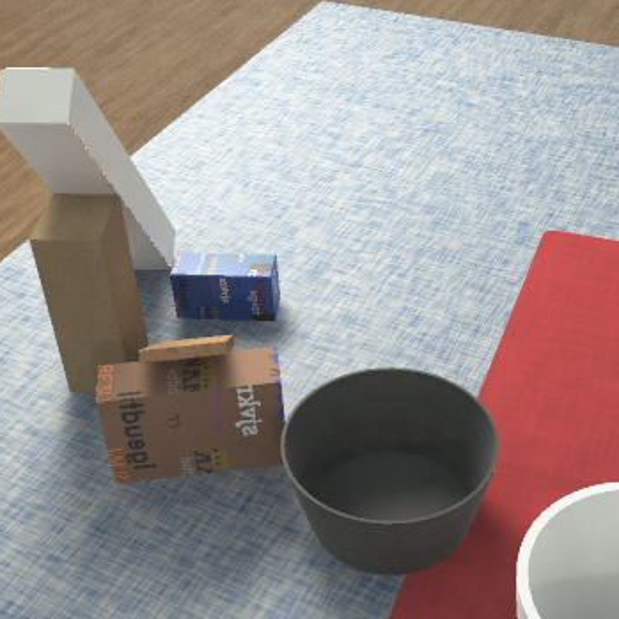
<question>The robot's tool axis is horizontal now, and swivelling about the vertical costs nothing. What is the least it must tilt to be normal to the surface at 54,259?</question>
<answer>Roughly 0°.</answer>
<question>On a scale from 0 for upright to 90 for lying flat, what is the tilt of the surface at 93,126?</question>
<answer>Roughly 0°.</answer>
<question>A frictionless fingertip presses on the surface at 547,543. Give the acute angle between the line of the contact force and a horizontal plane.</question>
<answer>Roughly 4°.</answer>
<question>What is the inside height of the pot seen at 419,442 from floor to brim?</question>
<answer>Roughly 55 millimeters.</answer>
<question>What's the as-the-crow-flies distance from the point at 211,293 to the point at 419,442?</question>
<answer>Roughly 194 millimeters.</answer>
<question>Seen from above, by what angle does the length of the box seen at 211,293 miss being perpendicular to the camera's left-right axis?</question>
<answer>Roughly 81°.</answer>
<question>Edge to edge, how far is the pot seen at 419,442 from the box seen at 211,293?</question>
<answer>Roughly 134 millimeters.</answer>
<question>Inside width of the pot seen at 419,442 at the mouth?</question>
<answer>Roughly 114 millimeters.</answer>
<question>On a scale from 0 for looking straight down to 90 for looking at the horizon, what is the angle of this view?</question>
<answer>Roughly 52°.</answer>
